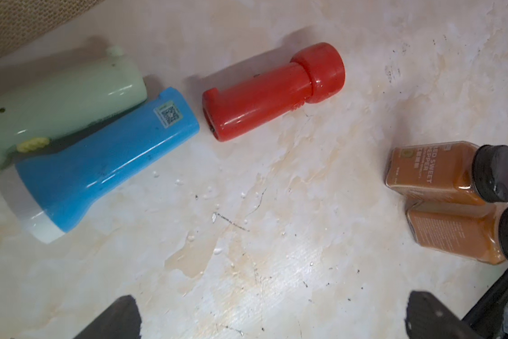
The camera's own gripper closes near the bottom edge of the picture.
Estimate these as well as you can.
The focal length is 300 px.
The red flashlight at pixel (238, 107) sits 23 cm from the camera.
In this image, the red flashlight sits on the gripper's left.
